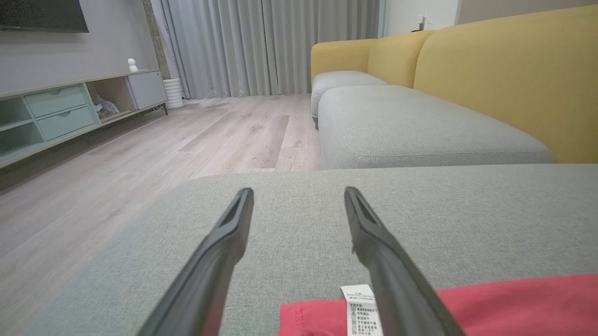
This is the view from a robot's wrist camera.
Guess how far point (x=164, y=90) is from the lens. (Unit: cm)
~257 cm
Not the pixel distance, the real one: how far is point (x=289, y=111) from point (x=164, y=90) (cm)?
~146 cm
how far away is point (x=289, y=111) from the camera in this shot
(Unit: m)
~2.47 m
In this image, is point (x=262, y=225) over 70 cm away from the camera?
no
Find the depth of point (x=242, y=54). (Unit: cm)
~330 cm
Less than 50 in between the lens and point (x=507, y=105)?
yes
